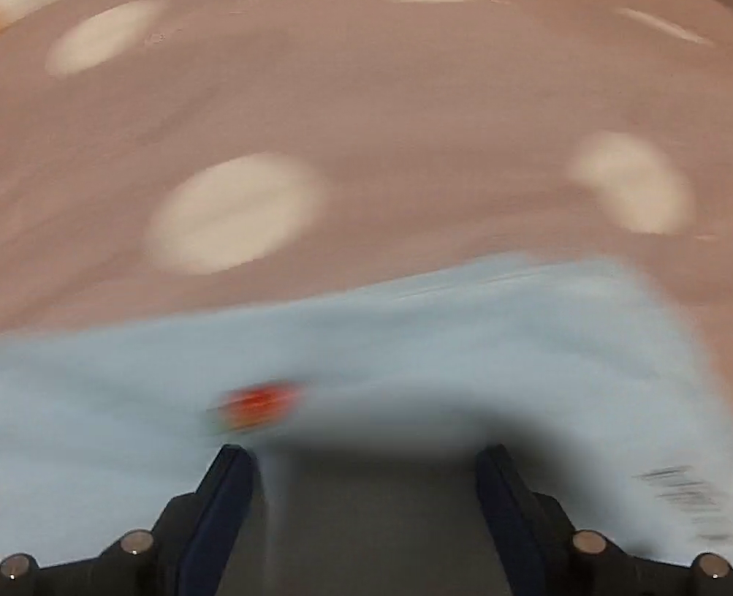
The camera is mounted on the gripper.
(1) Could you check which is nearer to the camera, pixel [506, 107] or pixel [228, 373]?
Solution: Pixel [228, 373]
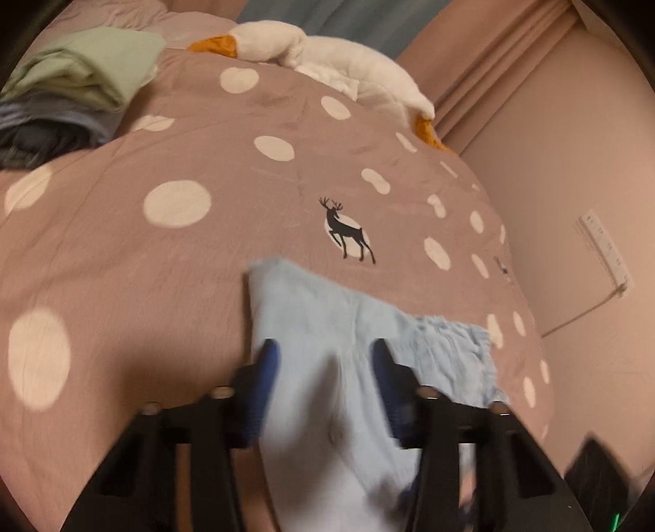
(2) Could you check which is nearer to the camera, pixel [245, 101] or pixel [260, 305]?
Solution: Pixel [260, 305]
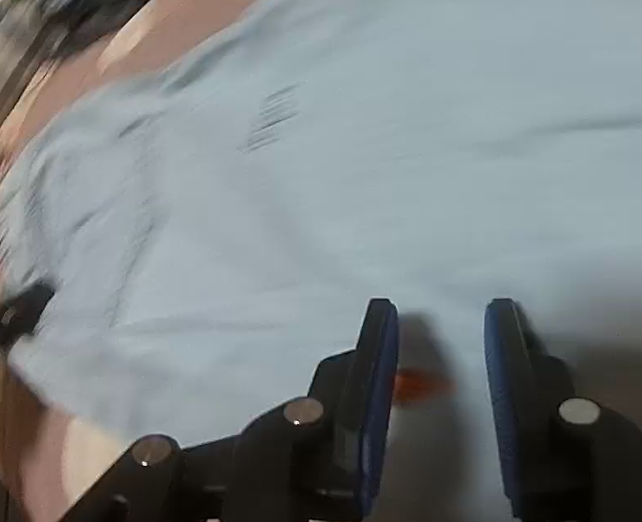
(3) Could you check which is nearer to the camera, pixel [634, 401] or pixel [467, 262]?
Solution: Pixel [634, 401]
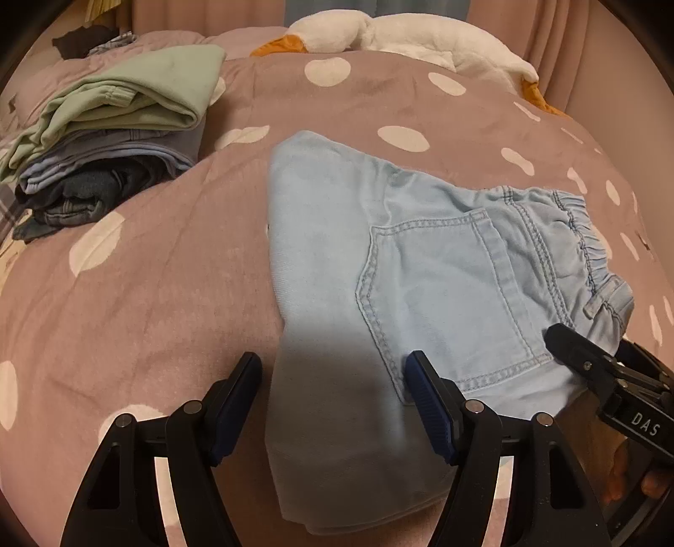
(4) Could you check which is nearer to the camera, pixel [145, 270] or pixel [416, 115]?
Solution: Pixel [145, 270]
